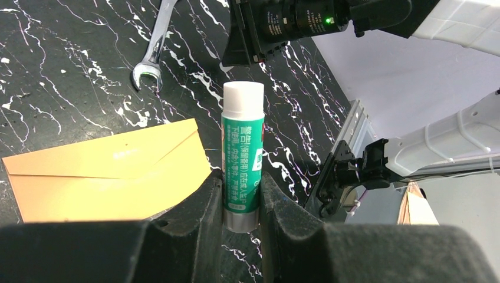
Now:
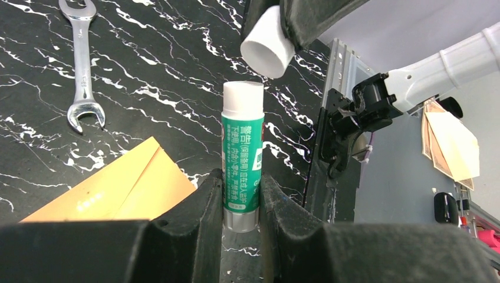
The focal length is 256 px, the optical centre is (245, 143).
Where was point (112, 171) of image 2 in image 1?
[151, 134]
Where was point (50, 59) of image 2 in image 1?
[135, 17]
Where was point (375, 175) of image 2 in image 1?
hidden
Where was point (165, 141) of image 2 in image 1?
[202, 127]
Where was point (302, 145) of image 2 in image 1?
[307, 178]
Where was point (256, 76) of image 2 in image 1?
[289, 103]
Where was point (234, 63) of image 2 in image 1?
[276, 85]
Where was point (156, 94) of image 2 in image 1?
[208, 84]
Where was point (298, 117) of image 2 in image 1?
[310, 152]
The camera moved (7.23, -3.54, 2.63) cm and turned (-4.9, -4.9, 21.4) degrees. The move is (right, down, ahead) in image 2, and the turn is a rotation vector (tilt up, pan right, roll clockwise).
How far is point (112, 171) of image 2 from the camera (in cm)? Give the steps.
In image 1: (151, 134)
Lens distortion: small
Corrected for the turn = (151, 134) rotated by (4.9, 4.9, -21.4) degrees = (174, 143)
Parallax in x = 174 - 112 = 62 px
Pixels from centre = 174 - 245 = -71 px
Depth = (focal length * move right - pixels from centre * move ahead) / parallax = (256 * 7.23 - (-71) * 2.63) / 62 = (1850.88 - (-186.73)) / 62 = 2037.61 / 62 = 32.9 cm
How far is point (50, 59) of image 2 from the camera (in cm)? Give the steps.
In image 1: (135, 17)
Lens distortion: small
Corrected for the turn = (135, 17) rotated by (4.9, 4.9, -21.4) degrees = (114, 41)
Parallax in x = 114 - 50 = 64 px
Pixels from centre = 114 - 245 = -131 px
Depth = (focal length * move right - pixels from centre * move ahead) / parallax = (256 * 7.23 - (-131) * 2.63) / 64 = (1850.88 - (-344.53)) / 64 = 2195.41 / 64 = 34.3 cm
